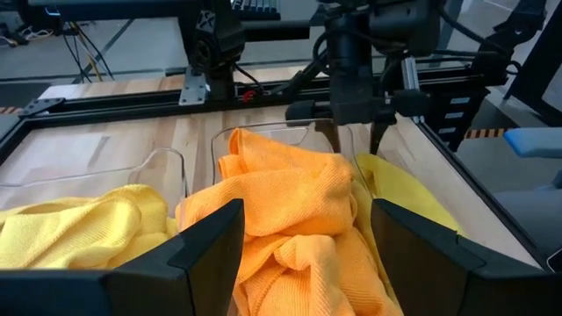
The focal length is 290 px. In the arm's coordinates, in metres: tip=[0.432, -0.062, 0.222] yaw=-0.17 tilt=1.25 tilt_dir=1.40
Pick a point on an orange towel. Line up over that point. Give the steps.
Orange towel: pixel (293, 181)
Going straight down, the gripper lands: below the picture
Error right in the picture ≈ -0.001 m
Error up in the picture ≈ 0.124 m
Picture right, in the arm's axes = (cos(yaw), sin(yaw)) = (cos(-0.17), sin(-0.17)) = (0.986, -0.169)
Picture up, in the arm's axes = (-sin(yaw), cos(yaw)) = (0.169, 0.986)
Move = error right × picture right + error up × picture up = -0.001 × (0.986, -0.169) + 0.124 × (0.169, 0.986) = (0.020, 0.122) m
Goal = tip + move = (0.432, -0.062) + (0.020, 0.122) = (0.452, 0.060) m
Distance to move = √(0.020² + 0.122²) = 0.124 m
Lined up already (within 0.02 m)? 0.124 ≥ 0.02, so no
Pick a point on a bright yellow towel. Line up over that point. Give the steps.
Bright yellow towel: pixel (395, 187)
Going straight down, the gripper lands: below the picture
Error right in the picture ≈ 0.137 m
Error up in the picture ≈ 0.199 m
Picture right, in the arm's axes = (cos(yaw), sin(yaw)) = (cos(-0.17), sin(-0.17)) = (0.986, -0.169)
Picture up, in the arm's axes = (-sin(yaw), cos(yaw)) = (0.169, 0.986)
Move = error right × picture right + error up × picture up = 0.137 × (0.986, -0.169) + 0.199 × (0.169, 0.986) = (0.169, 0.173) m
Goal = tip + move = (0.432, -0.062) + (0.169, 0.173) = (0.601, 0.111) m
Distance to move = √(0.169² + 0.173²) = 0.242 m
Lined up already (within 0.02 m)? 0.242 ≥ 0.02, so no
